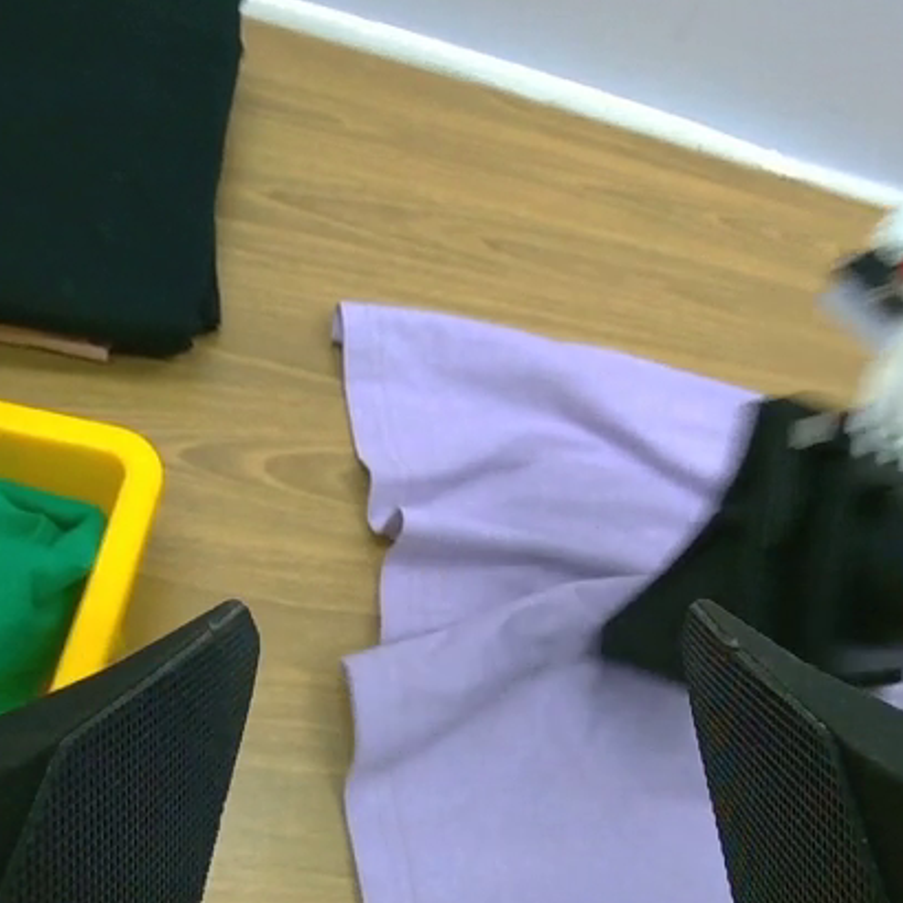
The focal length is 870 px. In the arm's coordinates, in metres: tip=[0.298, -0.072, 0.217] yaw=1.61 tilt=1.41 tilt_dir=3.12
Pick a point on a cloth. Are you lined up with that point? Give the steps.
Cloth: pixel (531, 833)
Going straight down, the gripper lands at: (318, 831)
Gap right in the image ≈ 0.083 m
Gap up in the image ≈ 0.003 m
Image right, in the arm's axes = (cos(yaw), sin(yaw)) = (cos(1.61), sin(1.61)) = (-0.039, 0.999)
Image up, in the arm's axes = (-sin(yaw), cos(yaw)) = (-0.999, -0.039)
Move = gap right × image right + gap up × image up = 0.083 × (-0.039, 0.999) + 0.003 × (-0.999, -0.039) = (-0.006, 0.083) m
New position = tip + move = (0.298, -0.072) + (-0.006, 0.083) = (0.292, 0.011) m
Distance to move = √((-0.006)² + 0.083²) = 0.083 m
Lined up (within 0.02 m)? 0.083 ≥ 0.02, so no
